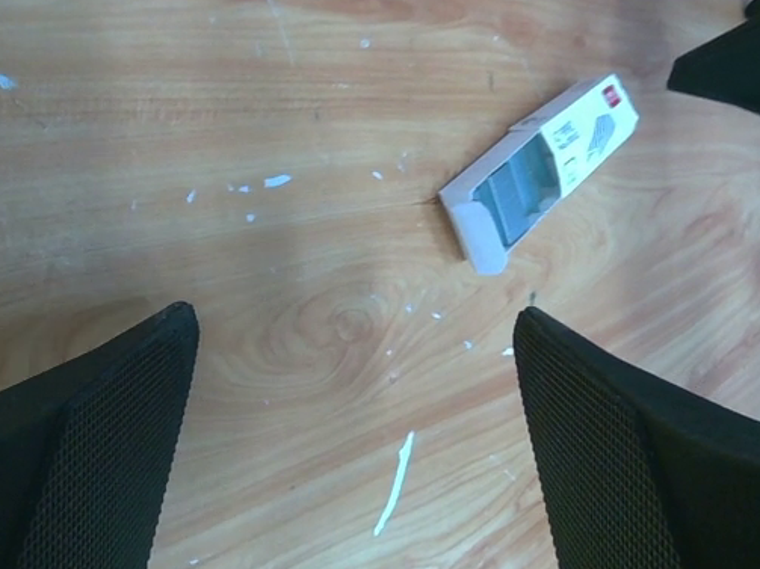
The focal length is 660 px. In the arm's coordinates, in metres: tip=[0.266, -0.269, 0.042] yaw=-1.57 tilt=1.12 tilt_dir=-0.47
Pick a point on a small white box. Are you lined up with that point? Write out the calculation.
Small white box: at (497, 199)
Going straight down, the gripper lands at: (262, 309)
Error right in the picture ≈ 0.084 m
Error up in the picture ≈ 0.036 m
Picture right, in the arm's axes = (cos(yaw), sin(yaw)) = (cos(-1.57), sin(-1.57)) = (0.001, -1.000)
Picture up, in the arm's axes = (-sin(yaw), cos(yaw)) = (1.000, 0.001)
Move = error right × picture right + error up × picture up = 0.084 × (0.001, -1.000) + 0.036 × (1.000, 0.001) = (0.036, -0.084) m
Target = tip + move = (0.266, -0.269) + (0.036, -0.084) = (0.302, -0.353) m
Distance to move = √(0.036² + (-0.084)²) = 0.091 m
Lined up (within 0.02 m)? 0.091 ≥ 0.02, so no
